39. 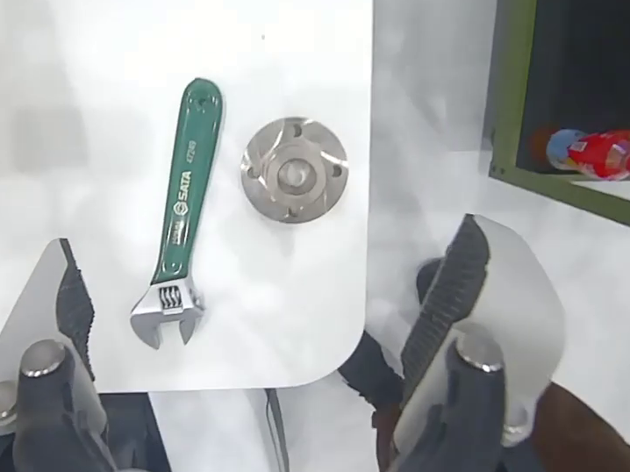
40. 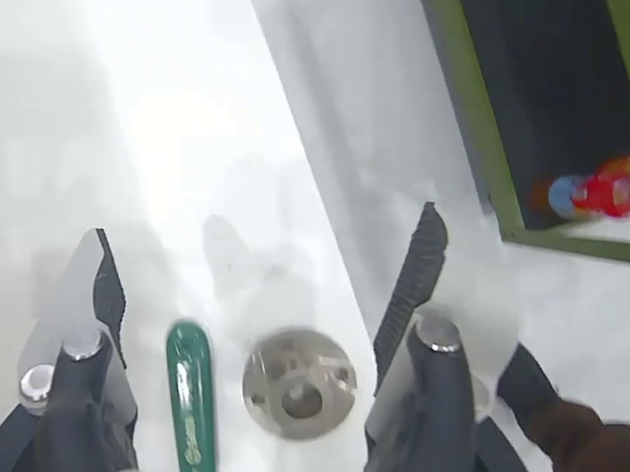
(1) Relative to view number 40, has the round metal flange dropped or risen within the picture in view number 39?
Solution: Risen.
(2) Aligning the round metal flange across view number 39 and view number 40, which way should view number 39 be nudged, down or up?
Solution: Down.
